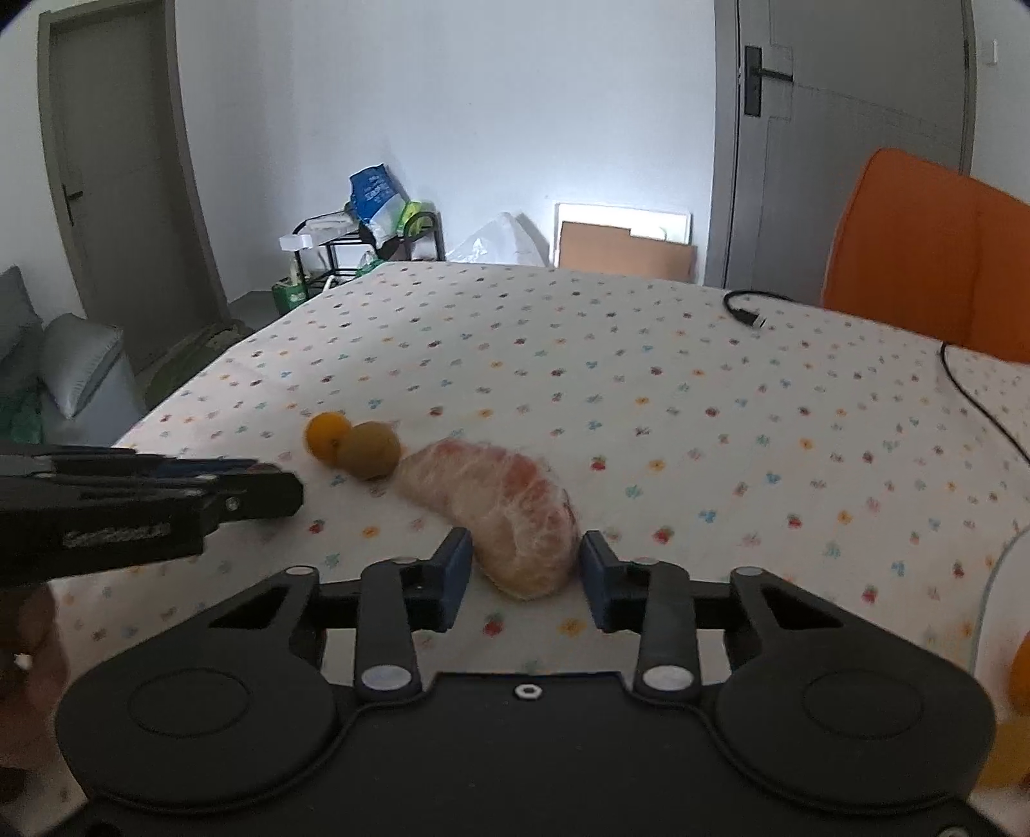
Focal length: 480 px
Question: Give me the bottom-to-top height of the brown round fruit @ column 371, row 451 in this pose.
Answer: 0.8 inches

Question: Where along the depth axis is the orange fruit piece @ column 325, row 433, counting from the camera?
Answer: 8.1 inches

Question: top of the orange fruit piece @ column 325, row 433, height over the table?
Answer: 0.8 inches

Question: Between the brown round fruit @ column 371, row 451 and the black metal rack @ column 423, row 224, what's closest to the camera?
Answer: The brown round fruit

